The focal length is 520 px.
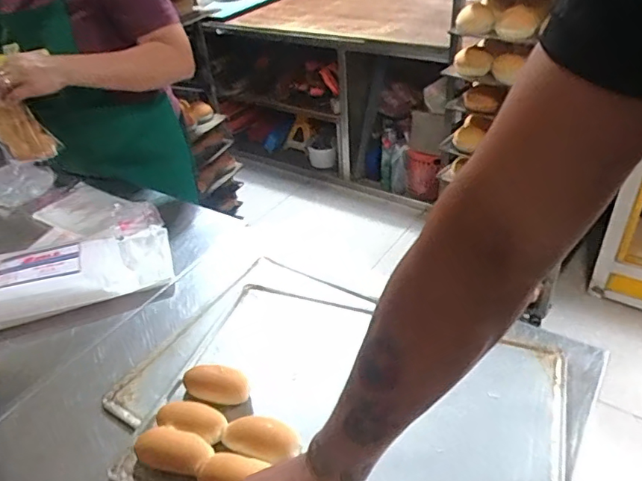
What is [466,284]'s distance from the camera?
1.122 ft

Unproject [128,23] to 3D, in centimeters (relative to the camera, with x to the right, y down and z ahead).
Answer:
(-36.4, -41.0, 97.6)

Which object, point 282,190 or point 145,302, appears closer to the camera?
point 145,302

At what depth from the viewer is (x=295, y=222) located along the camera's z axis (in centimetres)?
210.9

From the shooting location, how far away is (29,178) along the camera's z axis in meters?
1.002

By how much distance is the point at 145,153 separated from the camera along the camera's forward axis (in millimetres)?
1145

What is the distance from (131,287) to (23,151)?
0.418 meters

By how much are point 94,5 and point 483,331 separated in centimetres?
88.4

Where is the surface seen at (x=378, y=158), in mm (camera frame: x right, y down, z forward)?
(244, -349, 2199)

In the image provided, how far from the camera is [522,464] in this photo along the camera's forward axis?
52.6 centimetres

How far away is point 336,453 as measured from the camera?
0.399 metres

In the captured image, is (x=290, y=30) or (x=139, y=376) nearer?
(x=139, y=376)

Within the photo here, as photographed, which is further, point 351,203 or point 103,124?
point 351,203

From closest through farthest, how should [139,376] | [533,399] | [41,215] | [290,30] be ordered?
1. [533,399]
2. [139,376]
3. [41,215]
4. [290,30]

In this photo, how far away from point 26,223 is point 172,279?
18.52 inches

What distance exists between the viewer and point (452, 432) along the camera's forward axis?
55.7 cm

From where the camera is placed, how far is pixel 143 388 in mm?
639

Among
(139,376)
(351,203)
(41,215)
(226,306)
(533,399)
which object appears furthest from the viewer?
(351,203)

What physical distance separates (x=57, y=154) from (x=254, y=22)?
1.268 m

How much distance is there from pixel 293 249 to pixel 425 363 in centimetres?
164.9

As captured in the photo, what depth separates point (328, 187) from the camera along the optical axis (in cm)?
225.5

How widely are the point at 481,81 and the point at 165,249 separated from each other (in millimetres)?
857

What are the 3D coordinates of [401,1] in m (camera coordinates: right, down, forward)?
(0.305, -0.905, 1.957)
